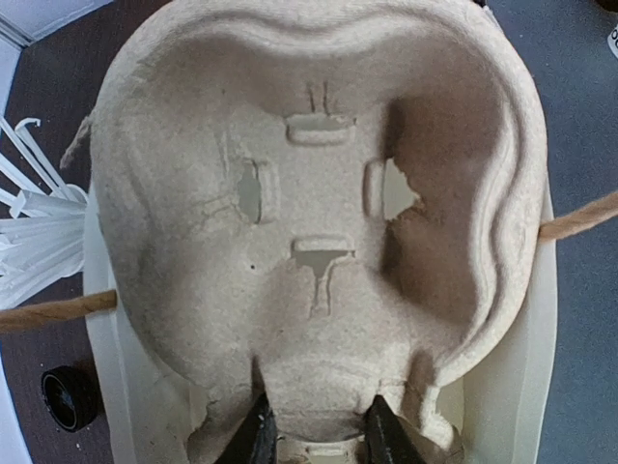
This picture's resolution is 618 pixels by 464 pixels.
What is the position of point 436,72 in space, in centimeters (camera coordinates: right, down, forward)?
(2.8, -3.9, 6.5)

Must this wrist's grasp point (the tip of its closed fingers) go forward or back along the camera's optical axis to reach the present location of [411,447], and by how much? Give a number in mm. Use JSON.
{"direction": "back", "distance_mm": 30}

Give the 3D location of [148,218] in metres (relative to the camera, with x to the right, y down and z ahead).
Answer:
(-0.039, -0.005, 0.068)

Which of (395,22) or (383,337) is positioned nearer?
(395,22)

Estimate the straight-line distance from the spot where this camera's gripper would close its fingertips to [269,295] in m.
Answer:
0.040

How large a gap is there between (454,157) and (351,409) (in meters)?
0.072

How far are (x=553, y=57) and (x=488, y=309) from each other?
0.480 meters

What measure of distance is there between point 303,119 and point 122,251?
6.1 centimetres

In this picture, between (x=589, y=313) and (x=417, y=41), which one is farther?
(x=589, y=313)

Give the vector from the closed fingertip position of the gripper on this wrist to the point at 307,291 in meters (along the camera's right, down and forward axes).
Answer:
(-0.004, -0.038, 0.003)

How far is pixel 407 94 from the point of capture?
0.255ft

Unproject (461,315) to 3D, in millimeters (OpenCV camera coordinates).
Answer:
(37, 19, 77)

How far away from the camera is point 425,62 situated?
0.207 ft

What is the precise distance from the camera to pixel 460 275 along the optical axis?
0.249ft

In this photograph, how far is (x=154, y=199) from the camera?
2.72 inches

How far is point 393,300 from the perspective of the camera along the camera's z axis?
96 millimetres

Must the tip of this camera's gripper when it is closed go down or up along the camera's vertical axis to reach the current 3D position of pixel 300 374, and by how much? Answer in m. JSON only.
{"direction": "up", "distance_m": 0.019}

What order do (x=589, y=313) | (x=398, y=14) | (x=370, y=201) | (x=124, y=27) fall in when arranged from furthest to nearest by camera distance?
(x=124, y=27) > (x=589, y=313) > (x=370, y=201) > (x=398, y=14)

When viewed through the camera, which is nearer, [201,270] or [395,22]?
[395,22]

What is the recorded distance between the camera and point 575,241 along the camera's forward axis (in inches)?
12.35

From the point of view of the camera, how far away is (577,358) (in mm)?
304

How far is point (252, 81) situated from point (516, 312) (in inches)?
3.42

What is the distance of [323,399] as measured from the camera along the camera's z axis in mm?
80

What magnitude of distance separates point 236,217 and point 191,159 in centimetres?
2.6

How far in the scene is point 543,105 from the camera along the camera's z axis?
0.326m

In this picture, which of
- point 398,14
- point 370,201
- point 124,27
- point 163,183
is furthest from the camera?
point 124,27
